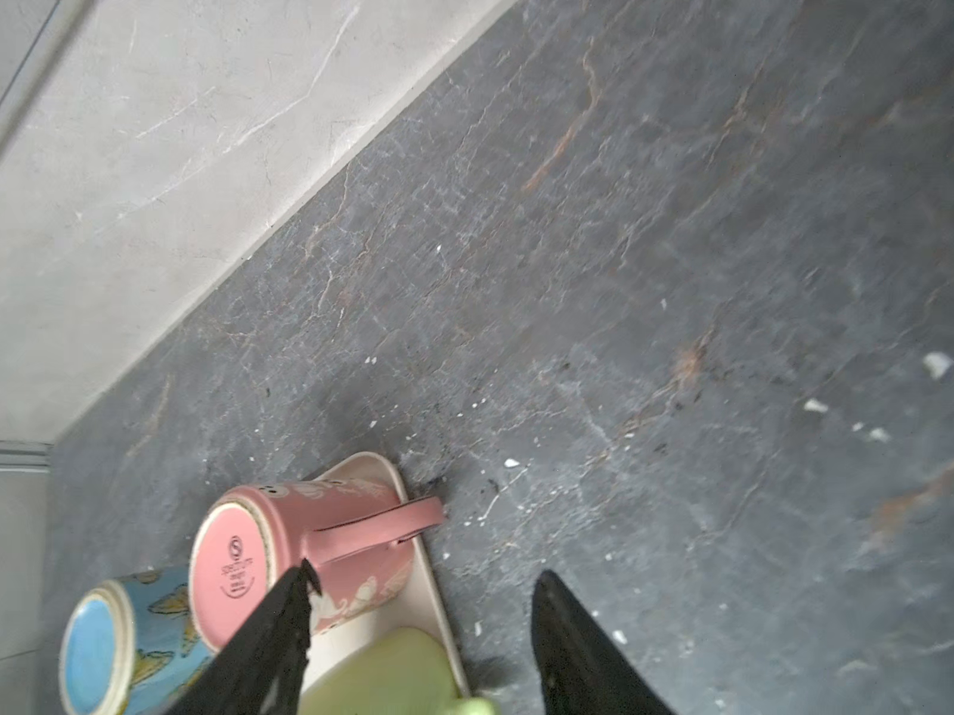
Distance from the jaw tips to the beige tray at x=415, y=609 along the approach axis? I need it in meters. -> 0.118 meters
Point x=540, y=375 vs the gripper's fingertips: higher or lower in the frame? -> higher
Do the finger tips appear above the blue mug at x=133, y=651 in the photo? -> yes
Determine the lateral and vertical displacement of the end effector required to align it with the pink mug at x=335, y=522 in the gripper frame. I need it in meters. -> 0.048 meters left, 0.103 meters down
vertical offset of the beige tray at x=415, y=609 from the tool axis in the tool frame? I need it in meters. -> 0.190 meters down
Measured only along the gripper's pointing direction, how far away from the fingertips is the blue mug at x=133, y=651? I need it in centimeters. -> 9.5 centimeters
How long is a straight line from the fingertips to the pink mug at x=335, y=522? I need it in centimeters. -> 15.9 centimeters
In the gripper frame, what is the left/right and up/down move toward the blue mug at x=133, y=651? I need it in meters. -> 0.186 meters left, 0.194 meters down
